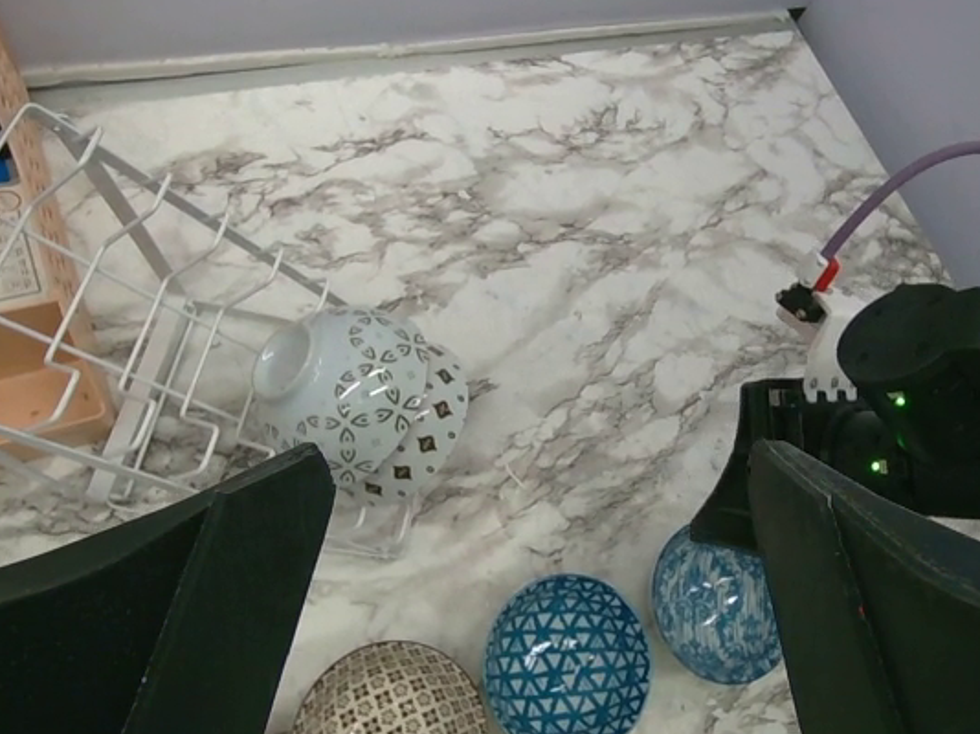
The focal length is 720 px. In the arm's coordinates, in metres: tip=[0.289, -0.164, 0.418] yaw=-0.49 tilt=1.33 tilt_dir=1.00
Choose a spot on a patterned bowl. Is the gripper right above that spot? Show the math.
Patterned bowl: at (569, 668)
Spot straight below the gripper: (384, 631)
Error right in the image ≈ 0.109 m
Error up in the image ≈ -0.027 m
Image right, in the arm's axes = (cos(yaw), sin(yaw)) = (cos(-0.49), sin(-0.49)) = (0.882, -0.471)
Image up, in the arm's axes = (-sin(yaw), cos(yaw)) = (0.471, 0.882)
Move = error right × image right + error up × image up = 0.109 × (0.882, -0.471) + (-0.027) × (0.471, 0.882) = (0.083, -0.075) m
Target = tip + move = (0.289, -0.164) + (0.083, -0.075) = (0.372, -0.239) m
Distance to move = √(0.083² + (-0.075)²) = 0.112 m
Lined up (within 0.02 m)? 0.112 ≥ 0.02, so no
